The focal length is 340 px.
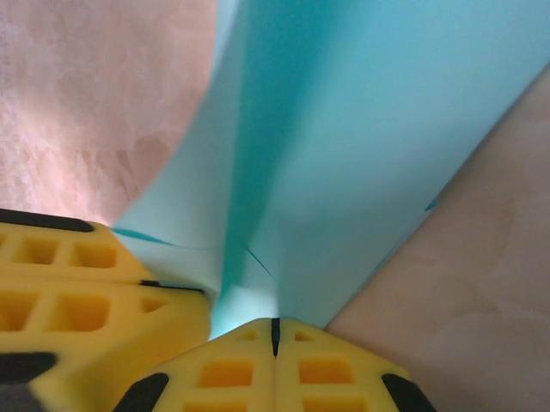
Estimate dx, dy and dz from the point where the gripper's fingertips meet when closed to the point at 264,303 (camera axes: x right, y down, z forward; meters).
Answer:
(-0.004, -0.009, 0.003)

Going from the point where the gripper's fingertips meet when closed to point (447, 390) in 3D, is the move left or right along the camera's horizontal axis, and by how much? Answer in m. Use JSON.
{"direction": "right", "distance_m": 0.034}

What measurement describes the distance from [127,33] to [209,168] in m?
0.062

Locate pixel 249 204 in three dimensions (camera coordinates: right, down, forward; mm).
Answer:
(-7, -1, 93)

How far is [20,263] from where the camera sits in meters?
0.075

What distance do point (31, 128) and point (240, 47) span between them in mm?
185

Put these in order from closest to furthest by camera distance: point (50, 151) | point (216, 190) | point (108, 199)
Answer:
point (216, 190) < point (108, 199) < point (50, 151)

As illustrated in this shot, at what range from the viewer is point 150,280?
3.21 inches

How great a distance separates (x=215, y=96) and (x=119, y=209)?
3.20 inches

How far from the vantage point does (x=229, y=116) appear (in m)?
0.092

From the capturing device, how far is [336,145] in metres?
0.073

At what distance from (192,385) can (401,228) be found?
5.0cm

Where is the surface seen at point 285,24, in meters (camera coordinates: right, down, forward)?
(0.002, -0.042, 0.075)

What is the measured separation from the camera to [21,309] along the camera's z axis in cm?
6.7

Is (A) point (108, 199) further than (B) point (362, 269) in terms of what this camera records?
Yes

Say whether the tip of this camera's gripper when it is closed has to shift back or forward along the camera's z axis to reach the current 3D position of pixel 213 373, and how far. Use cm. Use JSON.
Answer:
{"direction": "back", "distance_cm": 2.2}

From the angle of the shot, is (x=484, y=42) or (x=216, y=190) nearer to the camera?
(x=484, y=42)

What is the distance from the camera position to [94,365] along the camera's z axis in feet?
0.192

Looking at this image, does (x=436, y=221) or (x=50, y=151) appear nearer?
(x=436, y=221)

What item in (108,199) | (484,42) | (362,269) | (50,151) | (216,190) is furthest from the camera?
(50,151)

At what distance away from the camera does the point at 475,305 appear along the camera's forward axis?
62 mm

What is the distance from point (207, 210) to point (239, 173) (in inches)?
0.79

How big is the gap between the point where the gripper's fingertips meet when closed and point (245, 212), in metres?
0.036

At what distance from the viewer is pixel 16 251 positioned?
75 millimetres

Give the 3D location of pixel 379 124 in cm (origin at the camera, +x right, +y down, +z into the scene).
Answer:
(2.0, -1.7, 6.6)

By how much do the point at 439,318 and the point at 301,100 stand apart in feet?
0.178

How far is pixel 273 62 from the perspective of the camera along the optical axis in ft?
0.260
